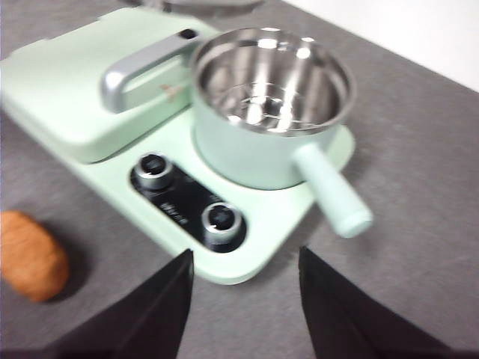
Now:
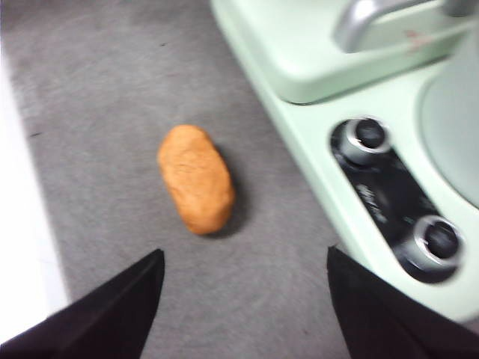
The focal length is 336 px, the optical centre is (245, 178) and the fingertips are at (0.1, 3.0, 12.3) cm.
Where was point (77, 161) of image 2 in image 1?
out of view
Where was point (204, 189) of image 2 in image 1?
[29, 258]
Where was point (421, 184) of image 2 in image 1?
[207, 186]
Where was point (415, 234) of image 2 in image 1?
[203, 222]
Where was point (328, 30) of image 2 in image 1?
[99, 101]
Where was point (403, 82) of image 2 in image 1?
[177, 121]
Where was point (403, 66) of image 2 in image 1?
[174, 111]
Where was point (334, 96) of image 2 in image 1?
[124, 147]
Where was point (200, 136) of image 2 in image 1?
[15, 216]
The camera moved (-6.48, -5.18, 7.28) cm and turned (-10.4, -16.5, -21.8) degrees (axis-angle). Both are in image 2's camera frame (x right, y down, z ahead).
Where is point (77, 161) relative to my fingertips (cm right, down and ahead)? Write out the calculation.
Same point in image 1: out of view, so can't triangulate
Estimated depth ≈ 30.5 cm
Right of the camera ≈ -15.1 cm
Down from the camera ≈ -1.5 cm
Offset = (right, down, depth) − fingertips = (-15.1, -1.5, 30.5) − (0.1, 3.0, 12.3) = (-15.2, -4.5, 18.2) cm
Between the fingers? no
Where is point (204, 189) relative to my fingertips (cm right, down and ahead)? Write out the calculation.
Same point in image 1: (29, 258)
Lens distortion: small
Corrected for the turn = (29, 258) rotated by (10.4, 16.5, 21.8) degrees = (145, 133)
Disparity in x = 145 − 204 = -59 px
Pixels from centre = 145 − 245 = -100 px
Depth = (focal length × move right − pixels from centre × move ahead) / disparity = (336 × (-6.48) − (-100) × 7.28) / (-59) = (-2177.28 − (-728)) / (-59) = -1449.28 / (-59) = 24.6 cm
Right of the camera = (x − centre x) × depth / focal length = (204 − 245) × 24.6 / 336 = -3.0 cm
Down from the camera = (y − centre y) × depth / focal length = (189 − 178) × 24.6 / 336 = 0.8 cm
Offset = (right, down, depth) − fingertips = (-3.0, 0.8, 24.6) − (0.1, 3.0, 12.3) = (-3.1, -2.2, 12.3) cm
Between the fingers? no
